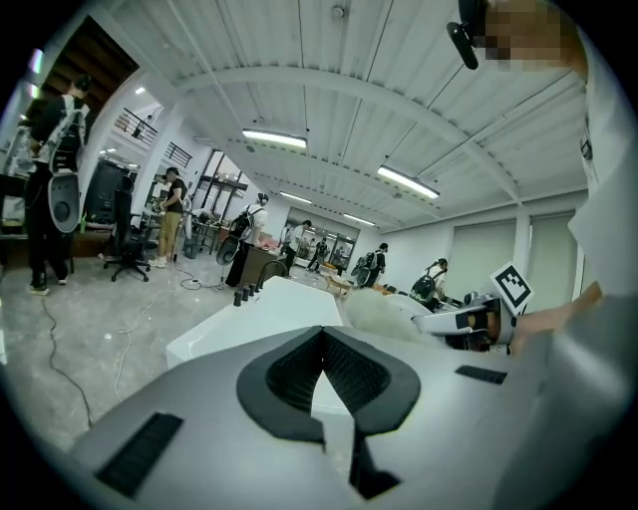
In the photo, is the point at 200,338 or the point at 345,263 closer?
the point at 200,338

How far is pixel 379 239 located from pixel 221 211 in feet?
18.56

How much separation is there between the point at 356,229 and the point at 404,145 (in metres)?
3.41

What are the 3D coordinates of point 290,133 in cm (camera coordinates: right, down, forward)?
(-53.5, -215.7, 221.2)

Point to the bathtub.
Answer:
(249, 324)

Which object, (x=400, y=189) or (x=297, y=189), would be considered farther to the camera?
(x=297, y=189)

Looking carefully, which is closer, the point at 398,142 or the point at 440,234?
the point at 398,142

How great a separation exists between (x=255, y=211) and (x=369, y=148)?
2069 mm

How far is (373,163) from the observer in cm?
243.4

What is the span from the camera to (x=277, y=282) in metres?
1.63

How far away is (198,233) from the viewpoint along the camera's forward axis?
2835mm

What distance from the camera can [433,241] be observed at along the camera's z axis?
3.40 m

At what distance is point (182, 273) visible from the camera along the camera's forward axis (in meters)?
1.82

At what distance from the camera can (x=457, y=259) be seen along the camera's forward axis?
2608mm

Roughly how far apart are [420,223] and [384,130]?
3.13 metres

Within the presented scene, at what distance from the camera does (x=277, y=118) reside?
1.86 metres

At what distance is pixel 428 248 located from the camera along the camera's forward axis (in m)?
3.51

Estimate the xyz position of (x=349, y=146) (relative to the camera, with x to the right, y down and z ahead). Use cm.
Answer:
(48.2, -184.4, 220.3)
